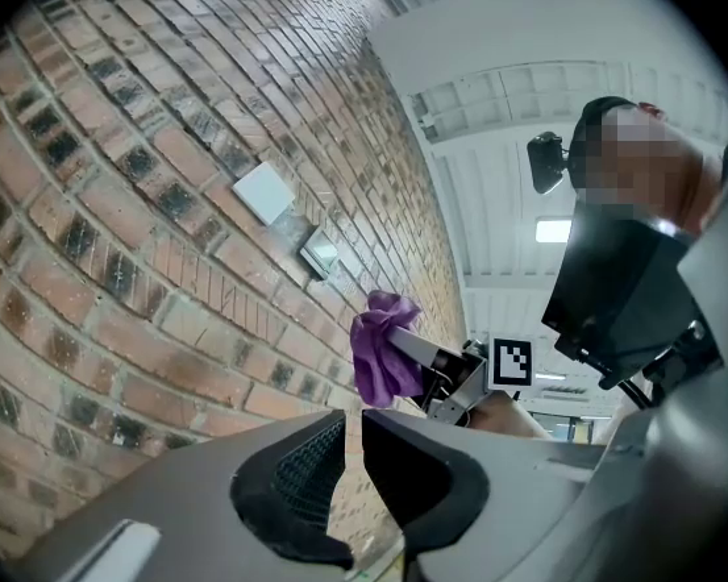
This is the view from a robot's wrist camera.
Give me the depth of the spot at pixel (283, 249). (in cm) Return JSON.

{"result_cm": 34.5}

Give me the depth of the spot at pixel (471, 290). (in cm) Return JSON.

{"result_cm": 207.1}

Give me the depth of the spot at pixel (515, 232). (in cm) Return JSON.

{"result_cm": 151.8}

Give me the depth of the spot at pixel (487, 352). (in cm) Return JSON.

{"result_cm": 21.5}

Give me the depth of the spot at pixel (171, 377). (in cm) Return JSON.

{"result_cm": 18.5}

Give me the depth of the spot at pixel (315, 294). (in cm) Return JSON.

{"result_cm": 40.7}

